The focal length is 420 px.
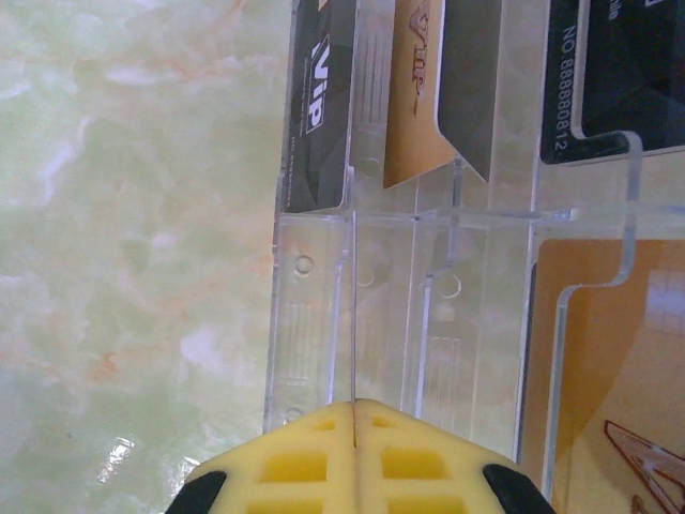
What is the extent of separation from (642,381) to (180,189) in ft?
0.539

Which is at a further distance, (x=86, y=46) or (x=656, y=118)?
(x=86, y=46)

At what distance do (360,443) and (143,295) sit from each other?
13.5 centimetres

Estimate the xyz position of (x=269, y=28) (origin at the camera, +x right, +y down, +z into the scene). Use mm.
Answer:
(-31, -94, 169)

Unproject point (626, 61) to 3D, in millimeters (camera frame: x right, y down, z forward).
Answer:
(55, -38, 80)

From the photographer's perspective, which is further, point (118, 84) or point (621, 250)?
point (118, 84)

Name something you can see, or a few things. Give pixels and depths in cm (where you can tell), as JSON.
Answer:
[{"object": "clear rack", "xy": [321, 321]}, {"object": "credit cards", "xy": [321, 107], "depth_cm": 13.7}]

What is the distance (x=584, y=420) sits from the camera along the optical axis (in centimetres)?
8.3

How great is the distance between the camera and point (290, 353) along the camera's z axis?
0.556 feet

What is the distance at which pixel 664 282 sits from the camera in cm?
7.3

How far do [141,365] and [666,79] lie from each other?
7.51 inches

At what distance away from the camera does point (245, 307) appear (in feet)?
0.561

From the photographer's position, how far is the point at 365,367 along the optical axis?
0.549ft

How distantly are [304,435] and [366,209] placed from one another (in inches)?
4.15

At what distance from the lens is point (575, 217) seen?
0.291 feet

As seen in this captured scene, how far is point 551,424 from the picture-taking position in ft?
0.295

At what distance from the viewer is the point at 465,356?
16.1 cm

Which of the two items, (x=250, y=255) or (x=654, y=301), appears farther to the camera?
(x=250, y=255)
